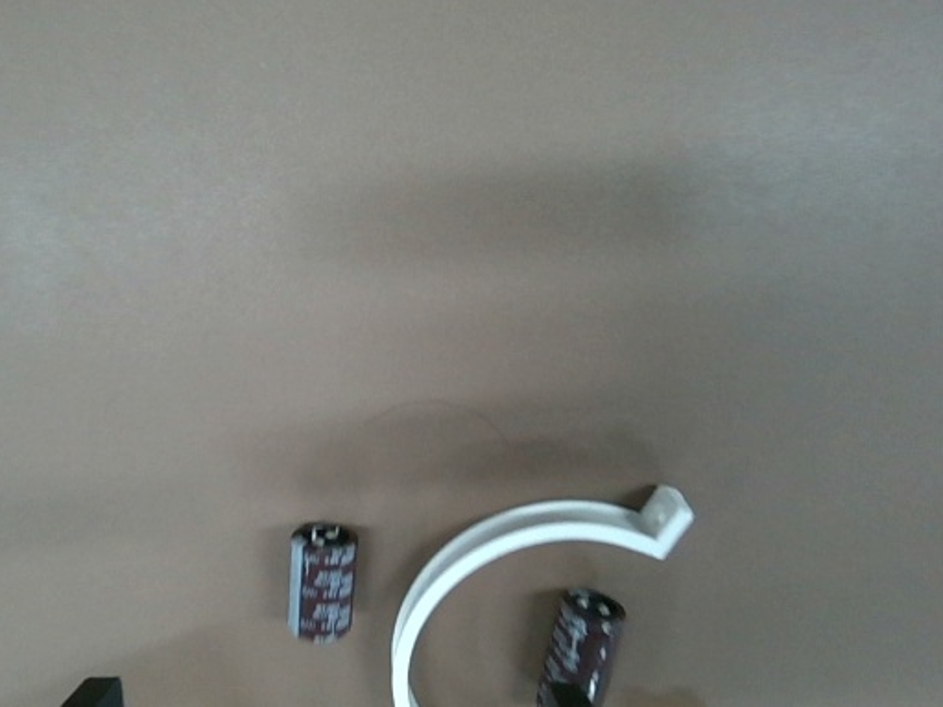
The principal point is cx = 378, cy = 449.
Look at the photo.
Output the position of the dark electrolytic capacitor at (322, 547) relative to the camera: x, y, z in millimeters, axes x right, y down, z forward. -24, 42, 309
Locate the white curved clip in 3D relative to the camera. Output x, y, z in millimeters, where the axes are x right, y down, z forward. 121, 37, 317
